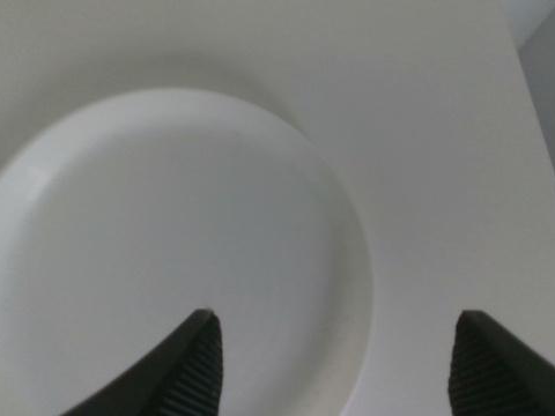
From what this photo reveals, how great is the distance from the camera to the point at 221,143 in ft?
0.816

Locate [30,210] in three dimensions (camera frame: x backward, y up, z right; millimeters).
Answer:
(-260, -1, -118)

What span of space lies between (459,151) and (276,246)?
0.096 meters

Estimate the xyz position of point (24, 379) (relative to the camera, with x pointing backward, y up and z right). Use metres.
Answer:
(-0.253, -0.080, -0.117)

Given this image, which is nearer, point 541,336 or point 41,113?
point 541,336

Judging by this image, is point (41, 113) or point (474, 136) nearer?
point (474, 136)

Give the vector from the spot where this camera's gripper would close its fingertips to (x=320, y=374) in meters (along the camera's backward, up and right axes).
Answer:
(-0.118, -0.044, 0.006)

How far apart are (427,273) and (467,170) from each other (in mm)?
51

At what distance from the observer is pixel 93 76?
0.868ft

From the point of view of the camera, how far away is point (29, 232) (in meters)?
0.260

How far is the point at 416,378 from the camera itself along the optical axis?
23.0 cm

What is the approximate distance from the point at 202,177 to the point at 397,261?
0.099 m

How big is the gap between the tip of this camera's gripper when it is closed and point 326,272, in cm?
11.6

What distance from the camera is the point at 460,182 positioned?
0.238m

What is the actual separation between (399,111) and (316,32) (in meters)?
0.056

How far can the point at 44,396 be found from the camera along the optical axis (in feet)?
0.827

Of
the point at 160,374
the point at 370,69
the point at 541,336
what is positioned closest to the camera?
the point at 160,374

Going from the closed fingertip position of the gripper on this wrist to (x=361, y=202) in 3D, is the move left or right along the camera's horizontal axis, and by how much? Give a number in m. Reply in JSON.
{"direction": "right", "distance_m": 0.025}

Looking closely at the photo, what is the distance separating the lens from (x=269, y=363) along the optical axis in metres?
0.238

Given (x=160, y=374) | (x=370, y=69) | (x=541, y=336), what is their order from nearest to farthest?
1. (x=160, y=374)
2. (x=541, y=336)
3. (x=370, y=69)

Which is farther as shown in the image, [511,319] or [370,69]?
[370,69]

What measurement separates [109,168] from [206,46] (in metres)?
0.075

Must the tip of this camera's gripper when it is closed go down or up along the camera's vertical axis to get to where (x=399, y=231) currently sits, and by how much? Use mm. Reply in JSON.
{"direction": "up", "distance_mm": 20}

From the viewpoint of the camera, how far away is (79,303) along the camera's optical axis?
254mm

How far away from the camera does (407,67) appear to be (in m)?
0.246

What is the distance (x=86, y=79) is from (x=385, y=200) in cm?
15.8

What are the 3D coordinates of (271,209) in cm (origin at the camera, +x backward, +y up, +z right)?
(-24.4, -0.1, -0.3)
